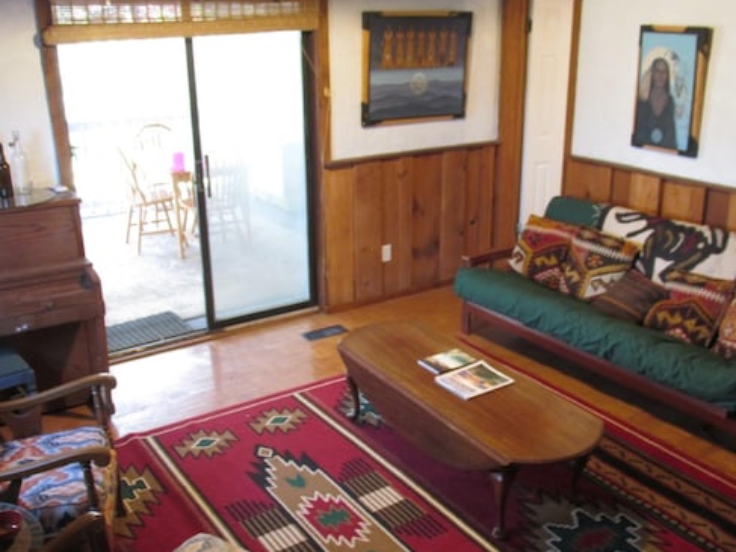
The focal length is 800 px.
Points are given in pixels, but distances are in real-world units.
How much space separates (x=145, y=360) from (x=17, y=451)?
5.86ft

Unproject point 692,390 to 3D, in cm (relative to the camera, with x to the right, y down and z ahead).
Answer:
(151, 53, 364)

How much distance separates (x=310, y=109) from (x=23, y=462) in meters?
2.90

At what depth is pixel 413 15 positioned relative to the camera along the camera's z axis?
514 centimetres

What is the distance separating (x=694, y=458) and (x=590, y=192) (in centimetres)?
212

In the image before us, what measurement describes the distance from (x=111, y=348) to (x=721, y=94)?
383 centimetres

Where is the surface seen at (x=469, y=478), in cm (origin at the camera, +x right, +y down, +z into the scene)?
(45, 89, 347)

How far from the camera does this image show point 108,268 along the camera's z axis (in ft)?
20.7

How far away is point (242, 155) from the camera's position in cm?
504

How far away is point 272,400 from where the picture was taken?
4.24 meters

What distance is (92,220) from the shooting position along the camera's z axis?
729cm

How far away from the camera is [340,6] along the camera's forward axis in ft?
16.1

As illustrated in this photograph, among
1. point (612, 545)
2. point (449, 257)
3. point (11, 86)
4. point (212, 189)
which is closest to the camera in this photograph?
point (612, 545)

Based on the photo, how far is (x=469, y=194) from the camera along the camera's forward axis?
5818 mm

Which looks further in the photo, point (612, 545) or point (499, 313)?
point (499, 313)

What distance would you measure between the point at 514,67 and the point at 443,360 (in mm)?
2780

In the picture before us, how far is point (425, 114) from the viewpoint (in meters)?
5.43

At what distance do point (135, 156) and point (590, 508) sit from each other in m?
4.69

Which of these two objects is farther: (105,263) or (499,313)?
(105,263)

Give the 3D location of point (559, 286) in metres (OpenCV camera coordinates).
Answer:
(1.15, 0.06, 4.74)

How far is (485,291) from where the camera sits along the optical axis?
4750mm

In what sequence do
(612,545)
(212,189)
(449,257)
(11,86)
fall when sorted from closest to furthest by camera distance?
1. (612,545)
2. (11,86)
3. (212,189)
4. (449,257)

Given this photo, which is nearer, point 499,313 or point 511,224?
point 499,313
